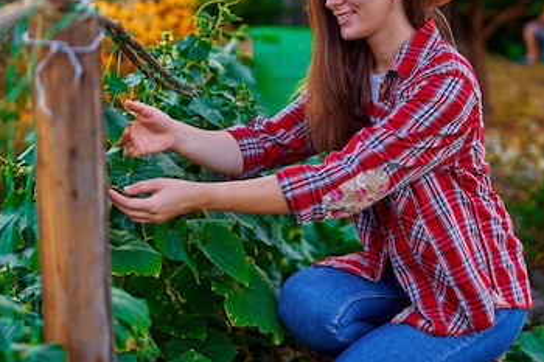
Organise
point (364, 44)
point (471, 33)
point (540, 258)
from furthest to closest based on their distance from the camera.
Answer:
point (471, 33) > point (540, 258) > point (364, 44)

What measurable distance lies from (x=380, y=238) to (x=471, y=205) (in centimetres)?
32

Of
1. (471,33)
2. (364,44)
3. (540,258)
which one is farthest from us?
(471,33)

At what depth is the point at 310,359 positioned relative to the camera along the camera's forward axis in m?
3.02

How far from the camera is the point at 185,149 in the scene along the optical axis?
2480 mm

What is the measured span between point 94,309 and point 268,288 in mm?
1180

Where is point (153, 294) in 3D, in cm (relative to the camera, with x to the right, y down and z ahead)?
(-28, 27, 244)

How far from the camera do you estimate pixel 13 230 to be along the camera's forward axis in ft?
6.94

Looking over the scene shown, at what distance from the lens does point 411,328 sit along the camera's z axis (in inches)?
101

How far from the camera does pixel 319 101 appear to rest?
2.67 meters

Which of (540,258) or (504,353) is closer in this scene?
(504,353)

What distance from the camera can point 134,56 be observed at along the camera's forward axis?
2.37 meters

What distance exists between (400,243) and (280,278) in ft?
2.12

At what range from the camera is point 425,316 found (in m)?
2.58

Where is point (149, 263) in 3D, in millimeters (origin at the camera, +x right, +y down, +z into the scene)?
(-243, 164, 2074)

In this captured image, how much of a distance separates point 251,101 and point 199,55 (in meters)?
0.21

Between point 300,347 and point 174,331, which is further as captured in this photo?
point 300,347

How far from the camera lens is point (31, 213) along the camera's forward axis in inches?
85.7

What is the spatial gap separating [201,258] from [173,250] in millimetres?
290

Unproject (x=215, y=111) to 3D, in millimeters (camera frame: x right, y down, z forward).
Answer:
(-149, -183, 2729)

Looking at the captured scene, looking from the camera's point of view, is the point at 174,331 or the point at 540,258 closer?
the point at 174,331

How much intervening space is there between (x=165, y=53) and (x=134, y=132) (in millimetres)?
558

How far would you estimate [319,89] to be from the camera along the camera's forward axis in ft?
8.78
